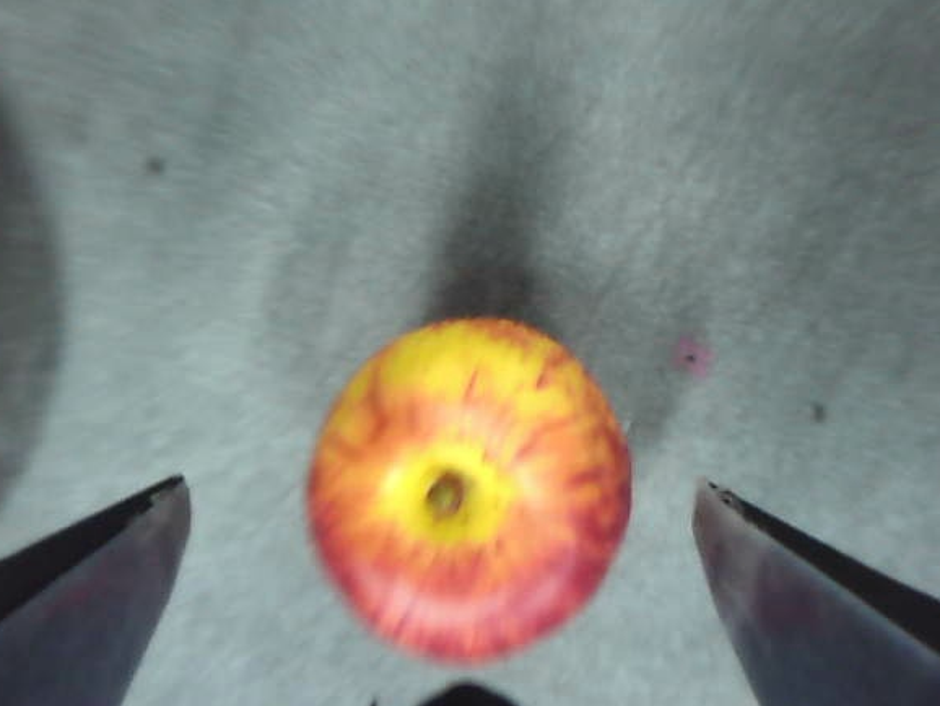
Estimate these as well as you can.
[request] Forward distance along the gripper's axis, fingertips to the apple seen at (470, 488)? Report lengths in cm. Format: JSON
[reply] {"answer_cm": 1.2}
